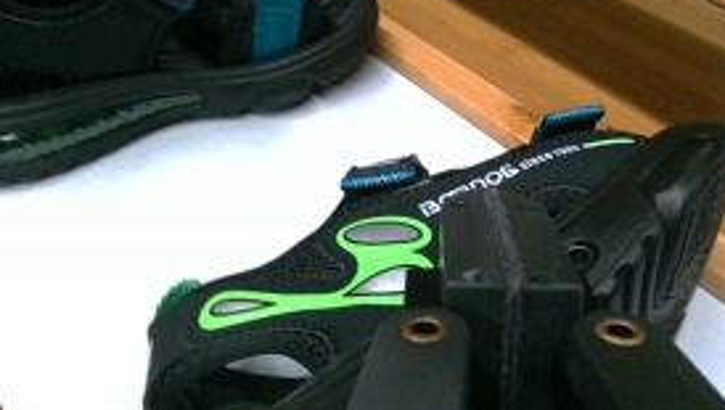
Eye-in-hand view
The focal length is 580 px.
- Can you estimate how far the point at (644,3) is from the point at (480,294) in cm?
- 33.3cm
- What depth does the camera see the point at (644,3) at in cm?
- 33.4cm
- what's the real distance the point at (70,93) to the point at (615,117)
(Unit: cm)
- 22.7cm
- Distance of the point at (453,38) from the lens in cm?
- 30.2cm
- the camera and the point at (265,287) less than 14cm apart? Reply YES or NO.
- YES
- Could you estimate how far the point at (615,117) is from the camera in cm?
- 25.7cm
